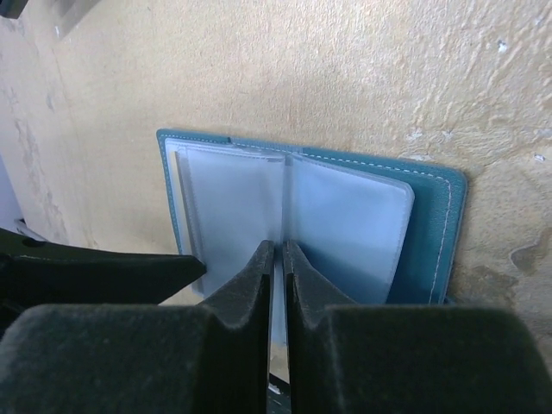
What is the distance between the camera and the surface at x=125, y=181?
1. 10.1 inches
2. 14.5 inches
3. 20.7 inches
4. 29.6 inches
1
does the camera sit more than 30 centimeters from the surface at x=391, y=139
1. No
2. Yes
1
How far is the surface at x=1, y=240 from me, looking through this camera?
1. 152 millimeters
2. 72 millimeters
1
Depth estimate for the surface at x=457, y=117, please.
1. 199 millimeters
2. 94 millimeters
2
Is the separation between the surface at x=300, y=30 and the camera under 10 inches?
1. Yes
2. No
1
